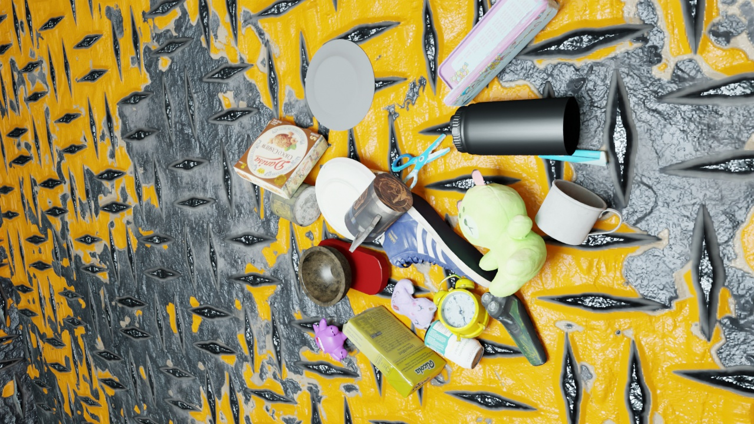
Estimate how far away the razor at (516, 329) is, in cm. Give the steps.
Edge pixels: (487, 292), (545, 361)
Real span across the view ≈ 15.2 cm
Span in pixels = √((545 - 487)² + (361 - 292)²) = 90 px
Focal length ≈ 540 px
Depth = focal length × real span / span in pixels = 540 × 15.2 / 90 = 91.2 cm
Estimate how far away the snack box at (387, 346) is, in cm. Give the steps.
Edge pixels: (359, 313), (427, 381)
Real span across the view ≈ 18.3 cm
Span in pixels = √((427 - 359)² + (381 - 313)²) = 96 px
Depth = focal length × real span / span in pixels = 540 × 18.3 / 96 = 102.9 cm
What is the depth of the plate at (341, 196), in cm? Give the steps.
Edge pixels: (359, 162), (336, 232)
Real span across the view ≈ 14.5 cm
Span in pixels = √((359 - 336)² + (232 - 162)²) = 74 px
Depth = focal length × real span / span in pixels = 540 × 14.5 / 74 = 105.8 cm
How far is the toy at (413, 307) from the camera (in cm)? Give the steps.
Edge pixels: (394, 287), (430, 322)
Real span across the view ≈ 9.7 cm
Span in pixels = √((430 - 394)² + (322 - 287)²) = 50 px
Depth = focal length × real span / span in pixels = 540 × 9.7 / 50 = 104.8 cm
